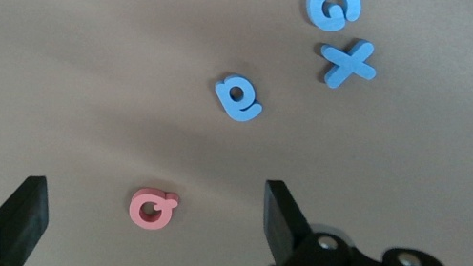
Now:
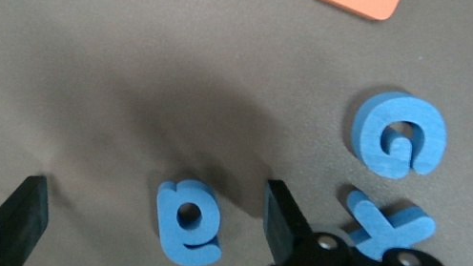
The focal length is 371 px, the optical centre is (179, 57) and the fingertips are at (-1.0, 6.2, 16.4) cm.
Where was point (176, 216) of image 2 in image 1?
[230, 96]
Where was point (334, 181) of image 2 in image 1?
[310, 44]
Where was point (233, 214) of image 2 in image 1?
[261, 85]
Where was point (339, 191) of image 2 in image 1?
[315, 48]
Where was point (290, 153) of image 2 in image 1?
[279, 39]
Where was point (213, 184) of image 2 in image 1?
[243, 73]
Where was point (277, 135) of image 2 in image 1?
[268, 32]
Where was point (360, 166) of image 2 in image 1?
[320, 30]
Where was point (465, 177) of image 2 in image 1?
[379, 12]
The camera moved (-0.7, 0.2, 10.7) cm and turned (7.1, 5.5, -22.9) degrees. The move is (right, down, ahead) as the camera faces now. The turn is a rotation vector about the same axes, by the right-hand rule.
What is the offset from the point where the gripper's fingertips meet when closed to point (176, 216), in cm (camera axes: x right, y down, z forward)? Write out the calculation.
Same point in image 1: (230, 96)
Lens distortion: small
With the camera's turn undone = (230, 96) rotated by (-7.1, -5.5, 22.9) degrees = (167, 152)
Parallax in y = 152 − 216 = -64 px
Pixels from centre = 152 − 57 = 95 px
Depth = (focal length × move down − pixels from centre × move ahead) / parallax = (371 × 0.2 − 95 × 10.7) / (-64) = (74.2 − 1016.5) / (-64) = -942.3 / (-64) = 14.7 cm
Right of the camera = (x − centre x) × depth / focal length = (176 − 179) × 14.7 / 371 = -0.1 cm
Down from the camera = (y − centre y) × depth / focal length = (216 − 57) × 14.7 / 371 = 6.3 cm
From the fingertips = (right, down, depth) − fingertips = (-0.1, 6.3, 14.7) − (-1.0, 6.2, 16.4) = (0.9, 0.1, -1.7) cm
Between the fingers? yes
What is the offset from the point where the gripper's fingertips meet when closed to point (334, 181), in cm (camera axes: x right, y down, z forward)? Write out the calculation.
Same point in image 1: (310, 44)
Lens distortion: small
With the camera's turn undone = (310, 44) rotated by (-7.1, -5.5, 22.9) degrees = (259, 133)
Parallax in x = 259 − 334 = -75 px
Pixels from centre = 259 − 179 = 80 px
Depth = (focal length × move right − pixels from centre × move ahead) / parallax = (371 × (-0.7) − 80 × 10.7) / (-75) = (-259.7 − 856) / (-75) = -1115.7 / (-75) = 14.9 cm
Right of the camera = (x − centre x) × depth / focal length = (334 − 179) × 14.9 / 371 = 6.2 cm
Down from the camera = (y − centre y) × depth / focal length = (181 − 57) × 14.9 / 371 = 5.0 cm
From the fingertips = (right, down, depth) − fingertips = (6.2, 5.0, 14.9) − (-1.0, 6.2, 16.4) = (7.2, -1.2, -1.5) cm
Between the fingers? no
